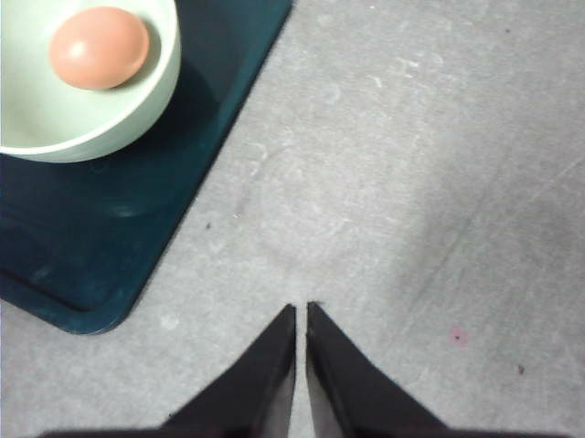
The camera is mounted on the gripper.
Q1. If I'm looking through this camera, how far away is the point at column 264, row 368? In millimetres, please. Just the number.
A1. 86

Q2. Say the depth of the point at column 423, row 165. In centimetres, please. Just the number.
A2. 25.9

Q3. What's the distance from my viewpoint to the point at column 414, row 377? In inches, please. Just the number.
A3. 9.0

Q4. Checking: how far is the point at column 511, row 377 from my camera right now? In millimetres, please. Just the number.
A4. 228

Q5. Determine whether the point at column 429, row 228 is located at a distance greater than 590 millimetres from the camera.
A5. nope

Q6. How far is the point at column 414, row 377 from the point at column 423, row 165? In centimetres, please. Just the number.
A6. 12.5

